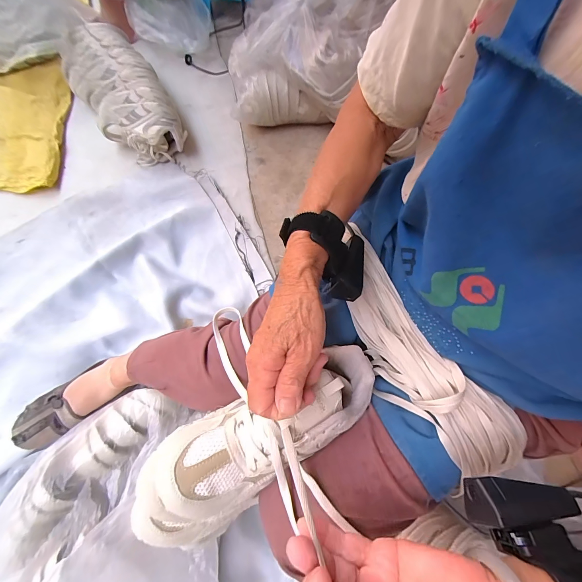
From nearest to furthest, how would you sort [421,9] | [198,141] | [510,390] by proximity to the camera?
[421,9] → [510,390] → [198,141]

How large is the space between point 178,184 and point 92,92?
40.4 cm

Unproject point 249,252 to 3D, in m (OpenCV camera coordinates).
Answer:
(-0.110, -0.101, 0.775)

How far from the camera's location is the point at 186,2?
3.593 feet

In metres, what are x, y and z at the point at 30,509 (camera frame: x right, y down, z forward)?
(-0.370, 0.310, 0.418)

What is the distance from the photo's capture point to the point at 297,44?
74.1 centimetres

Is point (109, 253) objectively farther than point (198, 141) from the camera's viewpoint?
No

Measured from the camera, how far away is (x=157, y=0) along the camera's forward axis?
1038 millimetres

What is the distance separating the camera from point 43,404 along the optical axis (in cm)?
53.2

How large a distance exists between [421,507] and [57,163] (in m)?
1.133

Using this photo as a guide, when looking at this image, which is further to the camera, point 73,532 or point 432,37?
point 73,532

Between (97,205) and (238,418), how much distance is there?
0.790m

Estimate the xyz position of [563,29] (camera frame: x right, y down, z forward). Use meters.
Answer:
(0.139, -0.134, 0.151)

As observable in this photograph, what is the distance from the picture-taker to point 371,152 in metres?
0.297

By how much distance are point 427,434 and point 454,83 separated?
0.990 feet

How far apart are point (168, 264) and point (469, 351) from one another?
2.217ft

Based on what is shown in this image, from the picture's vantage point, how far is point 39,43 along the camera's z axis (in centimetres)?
83.1

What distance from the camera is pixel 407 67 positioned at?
0.230 m

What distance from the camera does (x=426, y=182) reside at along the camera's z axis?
0.769 feet

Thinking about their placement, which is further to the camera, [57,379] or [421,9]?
[57,379]

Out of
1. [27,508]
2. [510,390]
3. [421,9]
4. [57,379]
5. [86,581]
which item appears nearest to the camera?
[421,9]

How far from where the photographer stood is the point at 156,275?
71.7 cm

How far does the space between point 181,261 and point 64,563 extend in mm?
568
